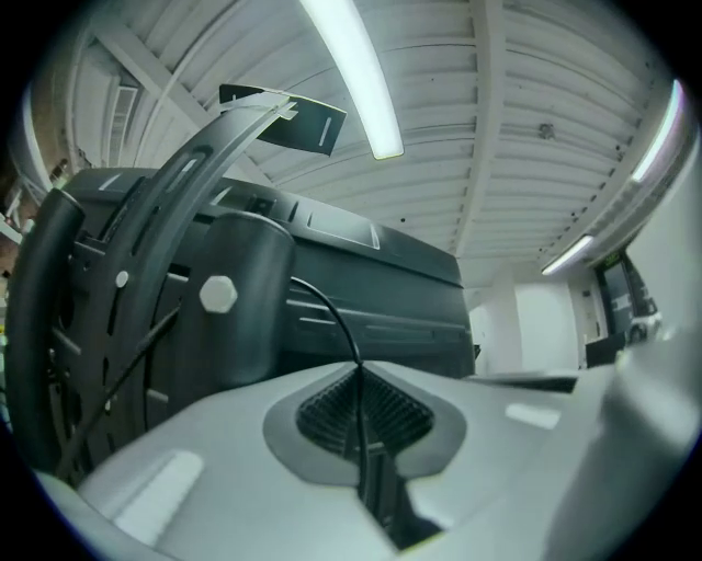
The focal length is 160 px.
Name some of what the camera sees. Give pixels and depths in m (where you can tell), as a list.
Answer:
- thin black cable (343, 329)
- pale hexagonal bolt (217, 293): 0.047 m

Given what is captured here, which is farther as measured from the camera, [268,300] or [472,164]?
[472,164]

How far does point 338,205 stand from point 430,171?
1.047 metres

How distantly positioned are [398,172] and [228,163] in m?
1.613

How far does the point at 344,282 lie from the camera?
0.232m

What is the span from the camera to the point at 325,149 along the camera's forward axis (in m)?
0.297

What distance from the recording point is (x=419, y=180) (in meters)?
1.391

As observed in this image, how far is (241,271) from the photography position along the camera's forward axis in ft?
0.183

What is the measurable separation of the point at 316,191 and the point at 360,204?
0.509 metres

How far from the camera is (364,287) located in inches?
9.59

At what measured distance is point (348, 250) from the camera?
254 millimetres

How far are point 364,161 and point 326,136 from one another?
1.276 metres

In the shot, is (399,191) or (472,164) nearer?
(472,164)

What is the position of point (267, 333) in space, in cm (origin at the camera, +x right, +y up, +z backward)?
(-3.7, -2.2, -6.3)

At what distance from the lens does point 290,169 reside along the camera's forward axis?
1370mm

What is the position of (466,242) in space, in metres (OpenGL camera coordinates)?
(1.548, 0.533, -2.013)

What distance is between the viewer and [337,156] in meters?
1.237

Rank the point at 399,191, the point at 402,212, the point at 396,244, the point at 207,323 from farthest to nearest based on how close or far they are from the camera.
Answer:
the point at 402,212
the point at 399,191
the point at 396,244
the point at 207,323
